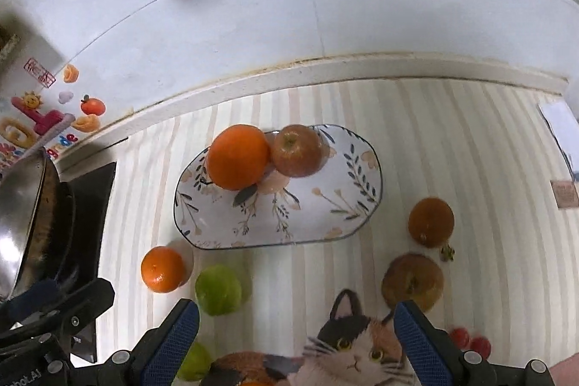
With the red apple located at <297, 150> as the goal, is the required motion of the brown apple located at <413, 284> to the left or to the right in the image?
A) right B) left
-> B
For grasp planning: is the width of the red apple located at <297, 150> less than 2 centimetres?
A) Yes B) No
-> B
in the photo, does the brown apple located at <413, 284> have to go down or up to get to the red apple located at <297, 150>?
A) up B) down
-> A
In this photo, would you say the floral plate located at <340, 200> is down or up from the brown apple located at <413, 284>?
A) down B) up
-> B
